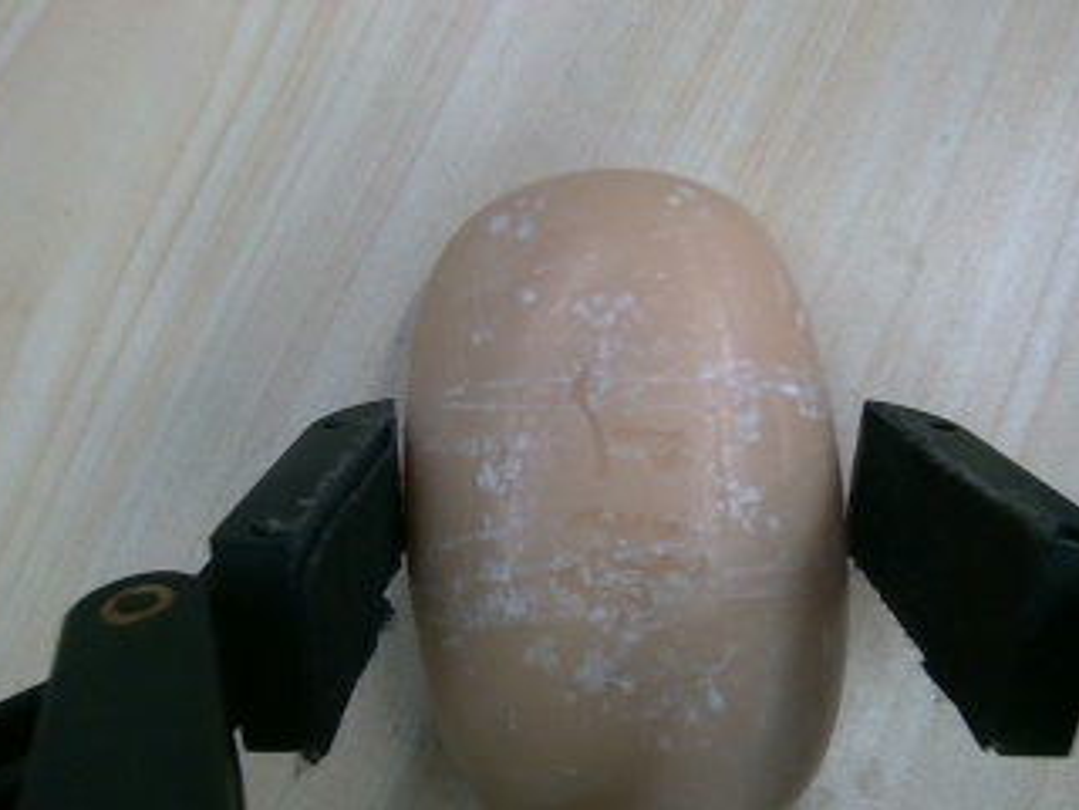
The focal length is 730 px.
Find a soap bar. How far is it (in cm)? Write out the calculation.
Position in the image: (622, 491)
Opposite edges: (406, 489), (841, 489)
Size in pixels = 841 - 406 = 435 px
True size ≈ 5.0 cm
Distance from the camera = focal length × true size / size in pixels = 730 × 5.0 / 435 = 8.4 cm
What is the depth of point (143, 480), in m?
0.119
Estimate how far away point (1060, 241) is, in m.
0.119
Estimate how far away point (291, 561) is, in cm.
6.4
